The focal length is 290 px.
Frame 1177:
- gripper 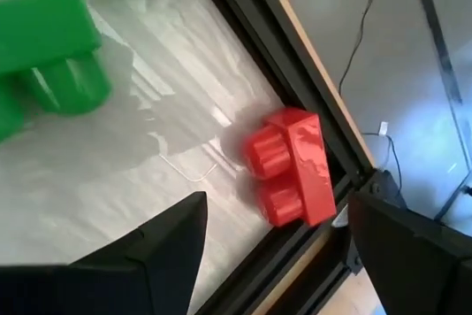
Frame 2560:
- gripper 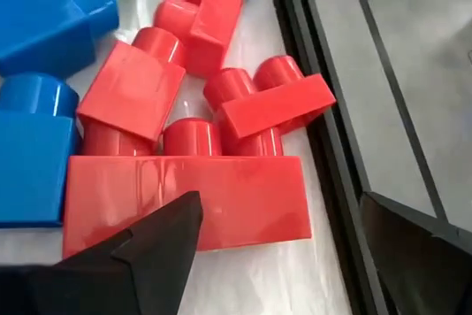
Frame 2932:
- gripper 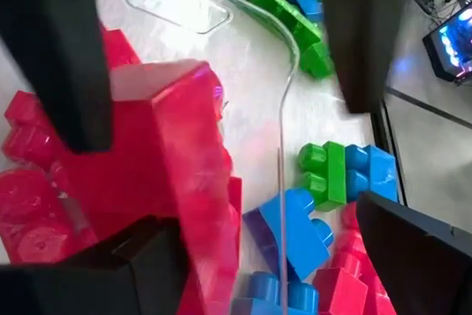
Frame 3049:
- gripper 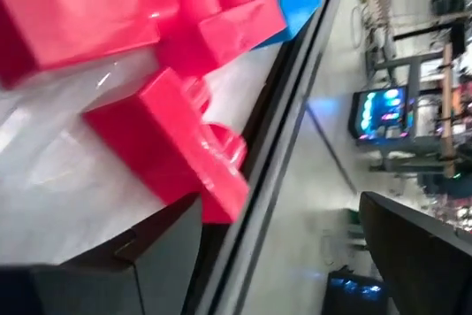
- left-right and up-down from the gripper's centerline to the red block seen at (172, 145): left: 3.9 cm; up: 2.3 cm
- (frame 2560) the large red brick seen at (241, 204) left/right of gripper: left
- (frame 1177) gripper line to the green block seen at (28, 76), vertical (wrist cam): up: 4.8 cm
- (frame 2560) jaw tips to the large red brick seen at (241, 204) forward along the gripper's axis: 1.6 cm
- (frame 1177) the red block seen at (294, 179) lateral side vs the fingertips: right
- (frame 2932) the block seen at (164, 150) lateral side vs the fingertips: left
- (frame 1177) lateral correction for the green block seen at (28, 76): left
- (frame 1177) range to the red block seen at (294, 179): 16.4 cm
